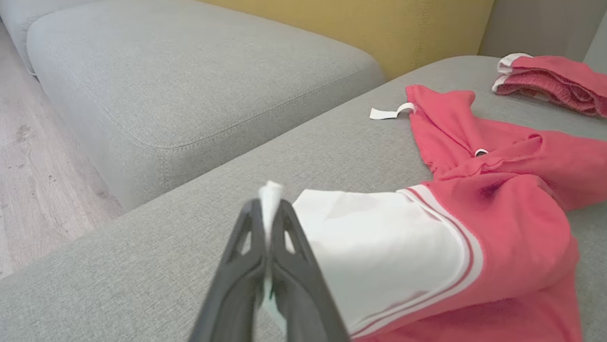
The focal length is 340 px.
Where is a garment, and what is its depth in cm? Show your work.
Position in the image: (554, 79)
Edge pixels: (563, 106), (574, 61)
Span in pixels = sqrt((574 - 563)**2 + (106 - 61)**2) = 46 px
Physical span ~ 5.5 cm
Distance = focal length * physical span / span in pixels = 340 * 5.5 / 46 = 40.7 cm
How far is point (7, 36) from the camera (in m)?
2.310
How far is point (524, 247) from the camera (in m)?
0.167
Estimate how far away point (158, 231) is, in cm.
31.3
